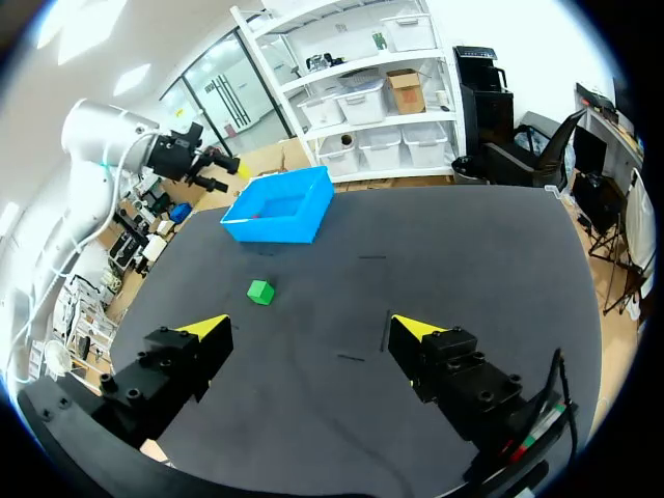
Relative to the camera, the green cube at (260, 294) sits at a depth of 34.0 cm.
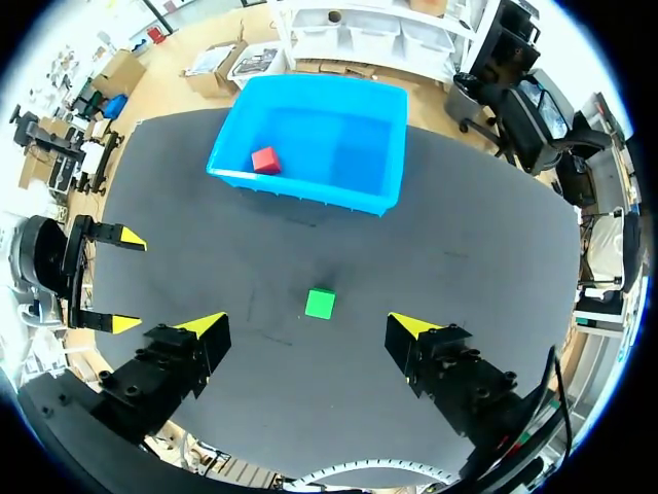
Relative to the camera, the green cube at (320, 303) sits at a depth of 23.7 cm.
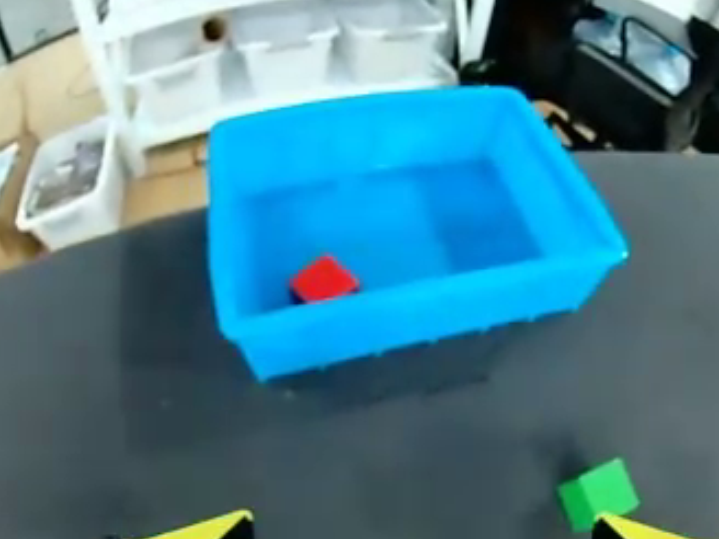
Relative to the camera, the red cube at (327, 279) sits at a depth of 26.9 cm.
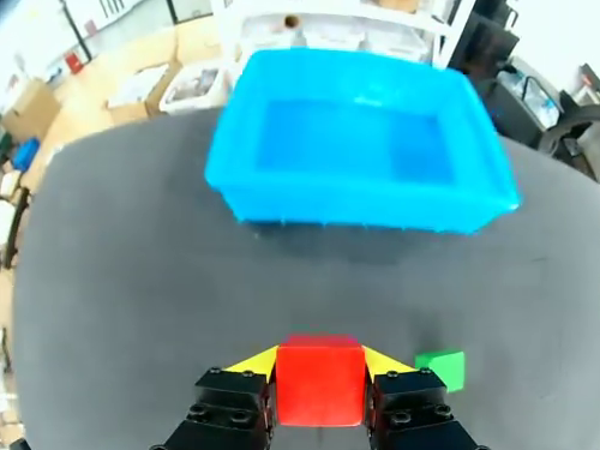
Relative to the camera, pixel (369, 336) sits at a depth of 17.6 cm.
